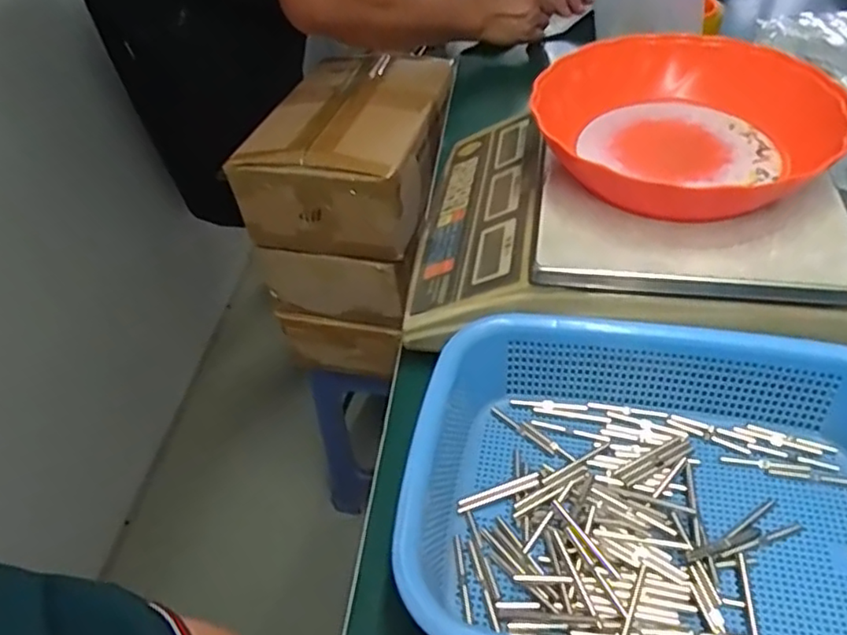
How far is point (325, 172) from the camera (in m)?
0.721
